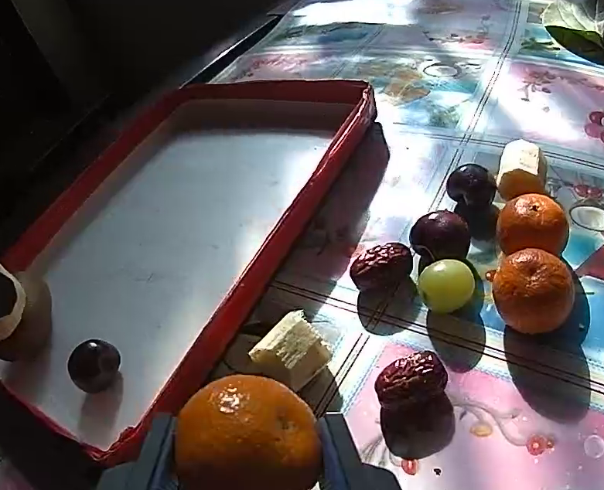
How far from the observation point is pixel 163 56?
5.912ft

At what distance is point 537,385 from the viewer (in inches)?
6.87

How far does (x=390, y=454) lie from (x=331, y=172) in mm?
162

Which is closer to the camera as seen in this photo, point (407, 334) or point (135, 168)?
point (407, 334)

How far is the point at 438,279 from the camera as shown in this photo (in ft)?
0.667

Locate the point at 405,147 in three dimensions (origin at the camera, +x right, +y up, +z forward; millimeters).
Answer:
(70, 66, 310)

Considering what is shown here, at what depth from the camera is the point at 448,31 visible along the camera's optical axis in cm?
44.3

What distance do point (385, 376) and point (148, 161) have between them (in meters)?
0.293

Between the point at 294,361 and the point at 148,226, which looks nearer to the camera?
the point at 294,361

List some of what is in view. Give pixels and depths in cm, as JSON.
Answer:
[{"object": "green grape", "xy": [446, 285], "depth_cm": 20.2}, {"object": "plum", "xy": [94, 366], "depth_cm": 21.1}, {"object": "kiwi", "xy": [31, 314], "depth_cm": 24.4}]

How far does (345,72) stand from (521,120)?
177mm

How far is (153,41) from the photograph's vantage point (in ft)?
5.758

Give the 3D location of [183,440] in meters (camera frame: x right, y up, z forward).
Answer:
(-0.026, -0.043, 0.097)

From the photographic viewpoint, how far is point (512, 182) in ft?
0.768

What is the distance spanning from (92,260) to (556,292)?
284mm

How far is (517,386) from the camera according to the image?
0.580 feet

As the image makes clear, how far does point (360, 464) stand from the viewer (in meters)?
0.090

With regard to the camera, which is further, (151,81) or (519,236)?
(151,81)
